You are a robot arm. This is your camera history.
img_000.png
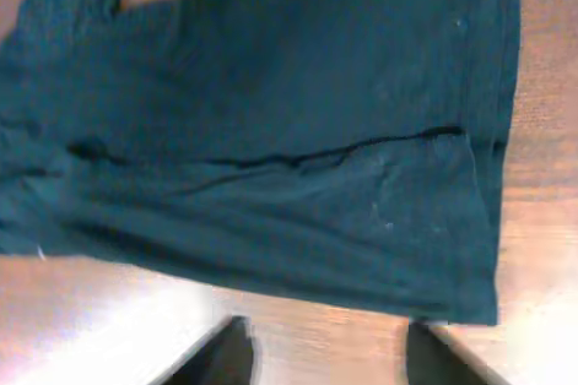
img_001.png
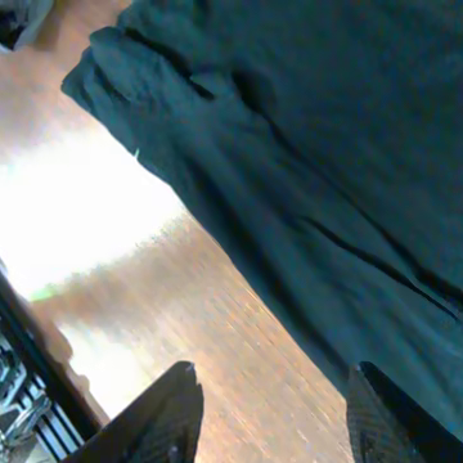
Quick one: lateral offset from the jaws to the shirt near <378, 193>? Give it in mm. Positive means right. 75
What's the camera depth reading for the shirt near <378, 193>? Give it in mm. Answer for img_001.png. 297
